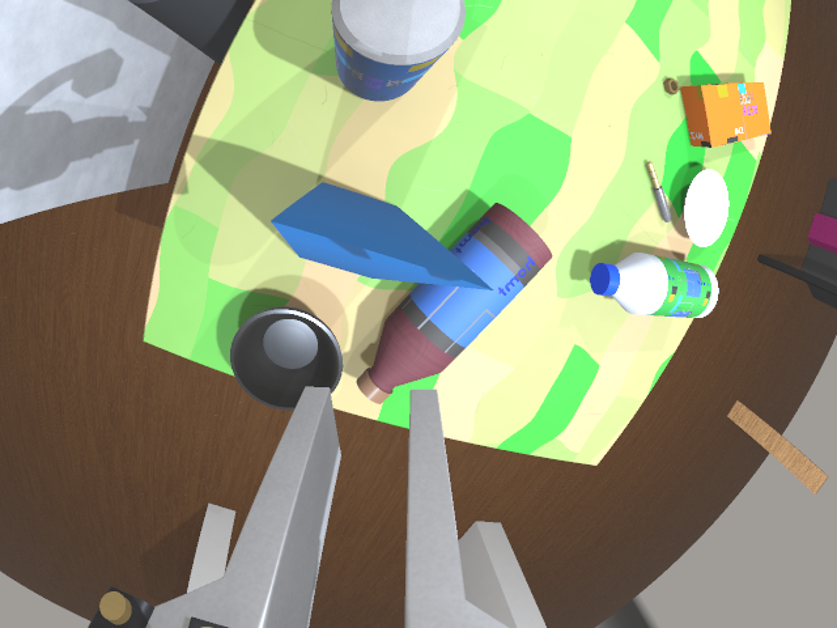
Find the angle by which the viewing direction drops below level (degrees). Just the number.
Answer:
65
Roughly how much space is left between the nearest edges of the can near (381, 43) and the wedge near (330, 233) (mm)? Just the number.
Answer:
72
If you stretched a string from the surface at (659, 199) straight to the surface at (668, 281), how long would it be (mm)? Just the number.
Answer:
92
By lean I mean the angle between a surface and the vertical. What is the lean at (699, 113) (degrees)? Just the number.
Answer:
1
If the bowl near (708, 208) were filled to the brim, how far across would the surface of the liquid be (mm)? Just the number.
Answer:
82
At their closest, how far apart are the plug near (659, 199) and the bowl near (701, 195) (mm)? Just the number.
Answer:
15
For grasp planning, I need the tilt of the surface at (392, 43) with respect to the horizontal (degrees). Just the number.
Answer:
0
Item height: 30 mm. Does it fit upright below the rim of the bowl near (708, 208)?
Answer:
No.
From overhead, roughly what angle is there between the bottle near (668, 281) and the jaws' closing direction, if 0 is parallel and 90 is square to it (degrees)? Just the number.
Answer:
6
